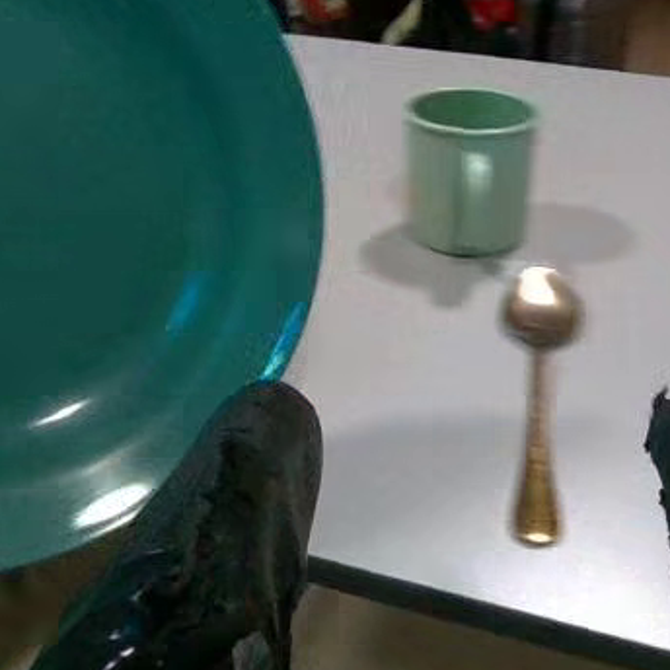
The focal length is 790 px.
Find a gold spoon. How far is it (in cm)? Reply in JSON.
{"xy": [536, 415], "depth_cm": 35.5}
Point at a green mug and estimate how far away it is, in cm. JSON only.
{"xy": [474, 170], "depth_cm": 43.7}
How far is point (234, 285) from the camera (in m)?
0.258
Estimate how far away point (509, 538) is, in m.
0.304
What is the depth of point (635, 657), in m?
0.269
